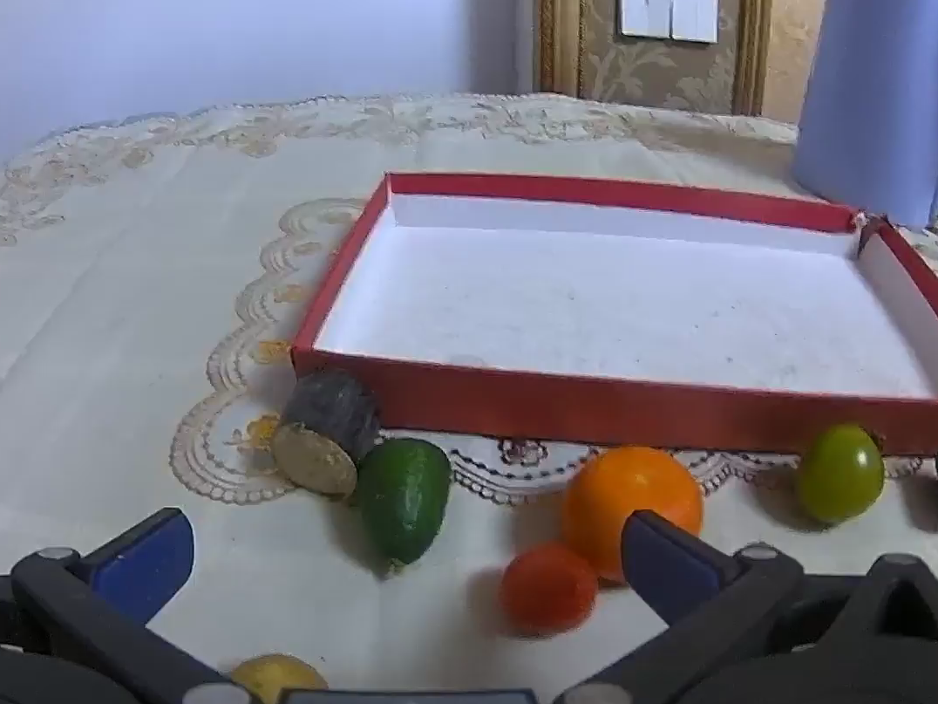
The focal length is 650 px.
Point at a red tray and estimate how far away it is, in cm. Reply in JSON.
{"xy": [506, 306], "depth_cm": 30.8}
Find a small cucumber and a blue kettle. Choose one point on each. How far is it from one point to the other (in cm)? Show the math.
Small cucumber: at (404, 475), depth ≈ 18.9 cm
Blue kettle: at (884, 140), depth ≈ 38.0 cm
Gap in the image plane ≈ 41.5 cm
Depth gap = 38.0 - 18.9 = 19.1 cm
Straight-line distance = sqrt(gap in the image plane^2 + depth gap^2) = sqrt(41.5^2 + 19.1^2) = 45.7 cm
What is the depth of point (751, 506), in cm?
20.3
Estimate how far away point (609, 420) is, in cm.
22.1
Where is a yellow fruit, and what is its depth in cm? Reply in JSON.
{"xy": [263, 676], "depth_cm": 13.6}
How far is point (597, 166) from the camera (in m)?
0.478
